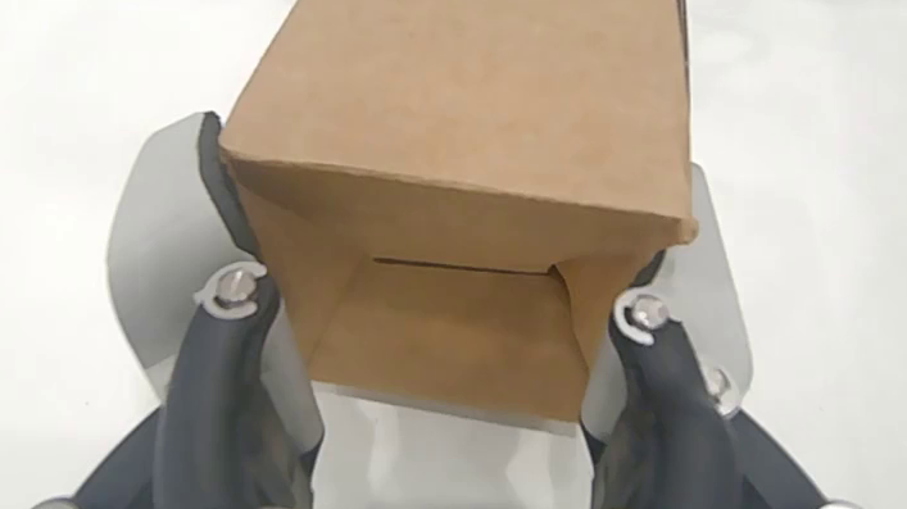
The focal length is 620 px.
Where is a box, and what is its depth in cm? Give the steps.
Pixel: (456, 141)
Edge pixels: (229, 117), (688, 168)
Apparent size = sqrt((688 - 229)^2 + (168 - 117)^2) = 462 px
Real size ≈ 8.1 cm
Depth = focal length * real size / apparent size = 620 * 8.1 / 462 = 10.9 cm
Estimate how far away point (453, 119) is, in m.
0.112
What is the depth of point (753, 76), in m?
0.249
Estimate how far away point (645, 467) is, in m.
0.074
